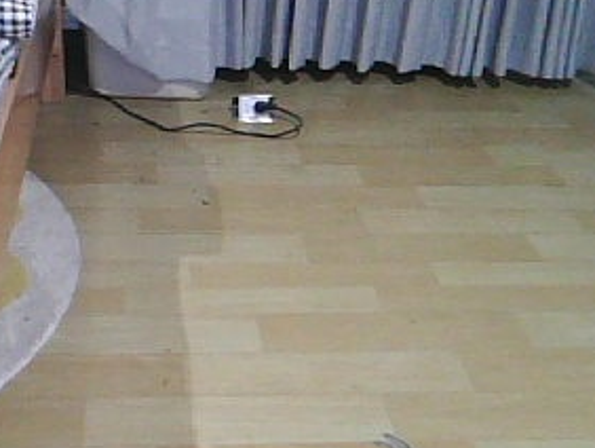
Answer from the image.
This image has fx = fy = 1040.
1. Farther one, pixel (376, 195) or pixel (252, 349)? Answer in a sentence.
Between pixel (376, 195) and pixel (252, 349), the more distant from the lens is pixel (376, 195).
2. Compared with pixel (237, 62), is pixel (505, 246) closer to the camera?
yes
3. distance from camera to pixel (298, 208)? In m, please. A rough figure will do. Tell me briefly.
The depth of pixel (298, 208) is 2.4 m.
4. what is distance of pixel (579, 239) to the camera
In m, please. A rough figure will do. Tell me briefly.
From the lens, pixel (579, 239) is about 2.3 m away.
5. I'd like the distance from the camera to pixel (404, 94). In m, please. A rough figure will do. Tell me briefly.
The image puts pixel (404, 94) at a depth of 3.1 m.
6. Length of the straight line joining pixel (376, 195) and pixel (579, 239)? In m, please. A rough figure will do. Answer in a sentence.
Measured point to point, pixel (376, 195) and pixel (579, 239) are 0.5 m apart.
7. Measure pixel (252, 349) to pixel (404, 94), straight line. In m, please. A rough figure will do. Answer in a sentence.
The direct distance between pixel (252, 349) and pixel (404, 94) works out to 1.5 m.
